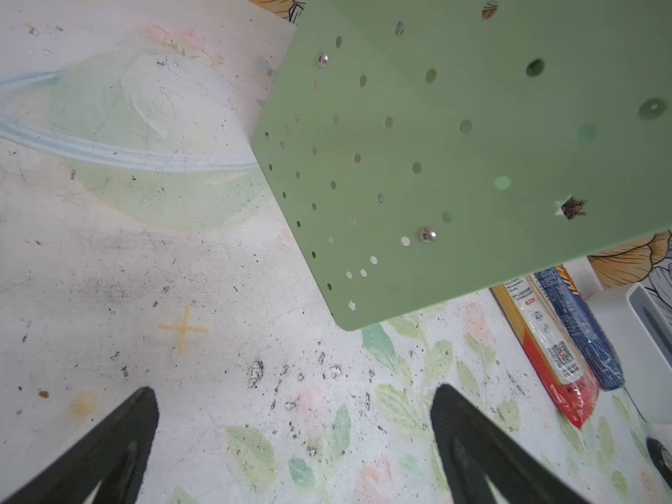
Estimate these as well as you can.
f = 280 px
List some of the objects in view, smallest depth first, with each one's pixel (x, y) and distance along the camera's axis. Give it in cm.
1. red and yellow packet: [567, 377], 34.0 cm
2. blue packet: [556, 283], 38.5 cm

